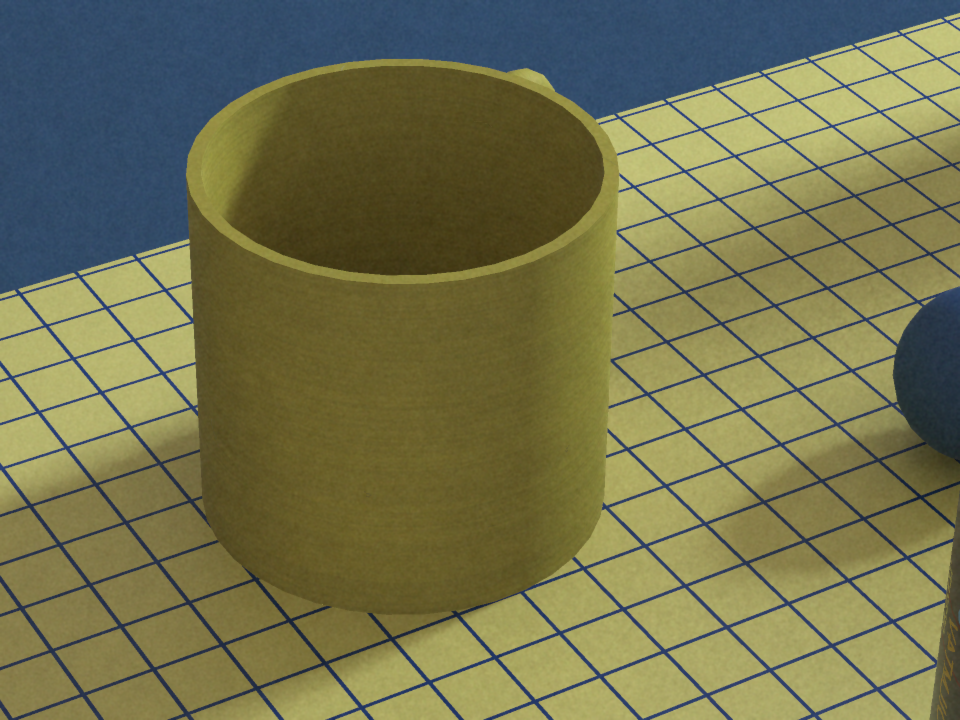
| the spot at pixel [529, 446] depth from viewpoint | 607 millimetres |
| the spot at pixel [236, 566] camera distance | 633 millimetres |
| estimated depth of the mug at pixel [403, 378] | 587 millimetres |
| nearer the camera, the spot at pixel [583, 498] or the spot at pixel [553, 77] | the spot at pixel [583, 498] |
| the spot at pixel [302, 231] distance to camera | 659 millimetres |
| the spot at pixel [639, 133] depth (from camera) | 782 millimetres |
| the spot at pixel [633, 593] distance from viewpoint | 628 millimetres |
